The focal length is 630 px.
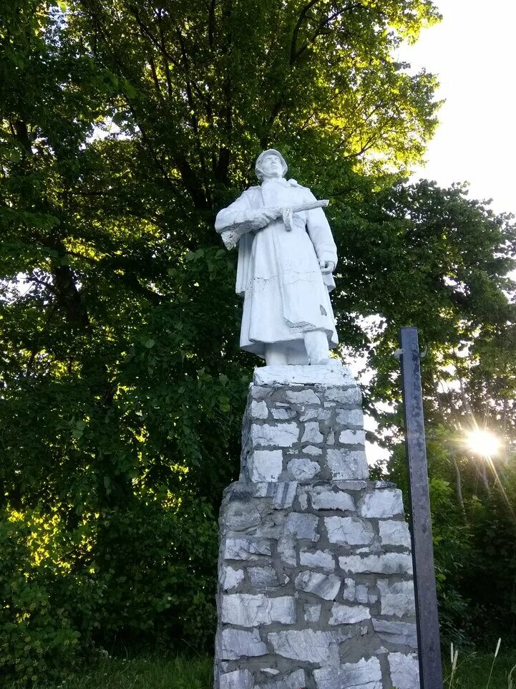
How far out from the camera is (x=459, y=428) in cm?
1519

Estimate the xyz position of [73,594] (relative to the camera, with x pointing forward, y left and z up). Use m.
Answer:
(5.27, 1.56, -2.11)

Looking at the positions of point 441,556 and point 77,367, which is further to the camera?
point 77,367

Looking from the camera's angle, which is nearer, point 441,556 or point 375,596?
point 375,596

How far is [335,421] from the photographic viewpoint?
14.1ft

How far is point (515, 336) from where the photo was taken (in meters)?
8.70

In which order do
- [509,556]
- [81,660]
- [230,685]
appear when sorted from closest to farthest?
[230,685] < [81,660] < [509,556]

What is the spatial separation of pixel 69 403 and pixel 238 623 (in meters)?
4.16

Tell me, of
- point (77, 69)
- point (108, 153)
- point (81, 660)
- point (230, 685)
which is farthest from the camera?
point (108, 153)

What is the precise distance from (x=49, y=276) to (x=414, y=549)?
27.0 feet

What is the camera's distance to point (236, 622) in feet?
11.8

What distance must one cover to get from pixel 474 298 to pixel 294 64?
451 cm

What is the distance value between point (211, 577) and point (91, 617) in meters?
1.50

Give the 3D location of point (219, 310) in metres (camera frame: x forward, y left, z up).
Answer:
(7.79, 0.48, 0.42)

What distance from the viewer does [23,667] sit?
4.47m

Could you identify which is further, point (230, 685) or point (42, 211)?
point (42, 211)

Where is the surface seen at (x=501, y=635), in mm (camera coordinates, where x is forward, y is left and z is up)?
(7645, -2986, -3570)

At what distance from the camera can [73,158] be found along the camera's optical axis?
7726mm

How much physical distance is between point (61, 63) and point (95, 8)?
10.3 feet

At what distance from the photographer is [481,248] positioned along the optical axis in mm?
8453

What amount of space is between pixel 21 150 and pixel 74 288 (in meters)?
2.19

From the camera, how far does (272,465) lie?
4.12m

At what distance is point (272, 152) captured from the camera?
17.8 ft
